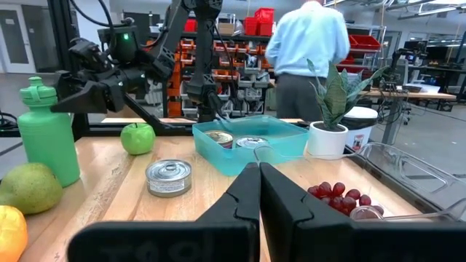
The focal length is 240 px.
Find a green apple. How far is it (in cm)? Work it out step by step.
Position in the image: (137, 137)
Endpoints: (121, 139), (154, 139)
Size in the image = 154 - 121 = 33 px
Physical size ≈ 7.5 cm
Distance from the camera = focal length × physical size / size in the image = 240 × 7.5 / 33 = 54.5 cm
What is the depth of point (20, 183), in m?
0.342
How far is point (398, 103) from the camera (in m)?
2.581
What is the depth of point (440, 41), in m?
4.462
